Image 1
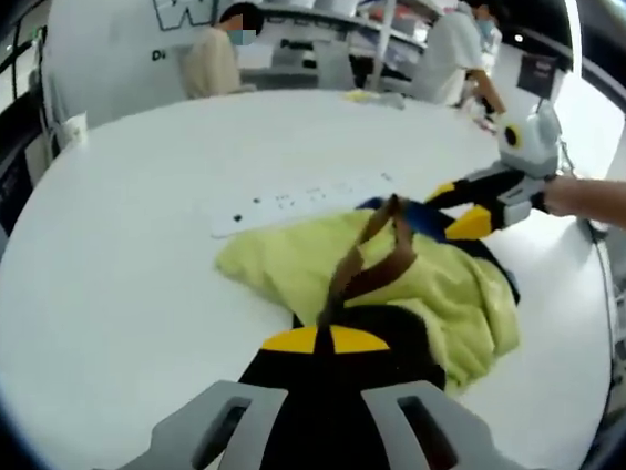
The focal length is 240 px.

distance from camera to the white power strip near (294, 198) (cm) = 28.7
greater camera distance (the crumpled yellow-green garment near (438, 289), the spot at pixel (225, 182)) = spot at pixel (225, 182)
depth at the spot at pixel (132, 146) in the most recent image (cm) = 36.0
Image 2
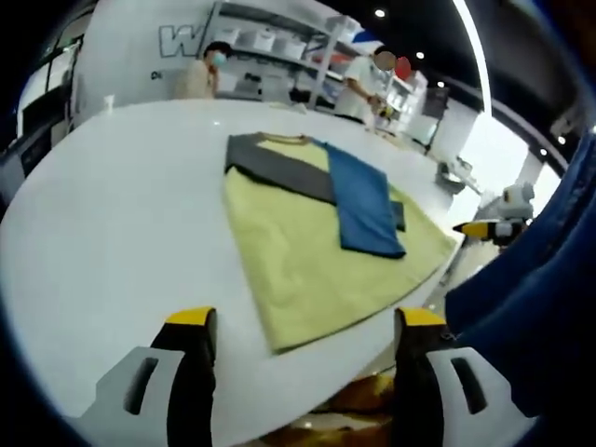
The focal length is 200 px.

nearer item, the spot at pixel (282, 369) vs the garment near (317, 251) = spot at pixel (282, 369)
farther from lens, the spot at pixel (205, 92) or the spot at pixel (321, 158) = spot at pixel (205, 92)
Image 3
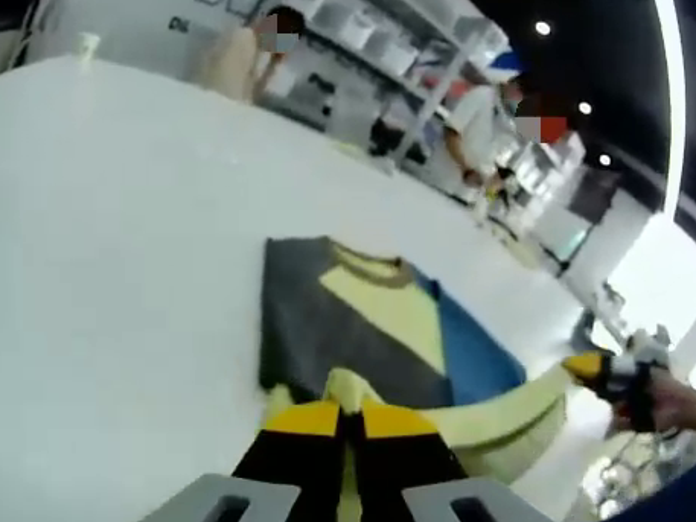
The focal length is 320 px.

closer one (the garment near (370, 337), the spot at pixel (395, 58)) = garment near (370, 337)
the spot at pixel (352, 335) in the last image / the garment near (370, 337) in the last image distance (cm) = 2.1
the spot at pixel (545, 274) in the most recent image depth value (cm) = 146.6
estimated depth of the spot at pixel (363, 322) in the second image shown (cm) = 15.0
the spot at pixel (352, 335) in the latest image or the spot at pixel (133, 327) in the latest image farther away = spot at pixel (352, 335) in the latest image
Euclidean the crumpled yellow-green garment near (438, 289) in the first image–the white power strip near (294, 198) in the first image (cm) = 19.4
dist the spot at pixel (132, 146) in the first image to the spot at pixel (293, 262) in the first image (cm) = 44.7
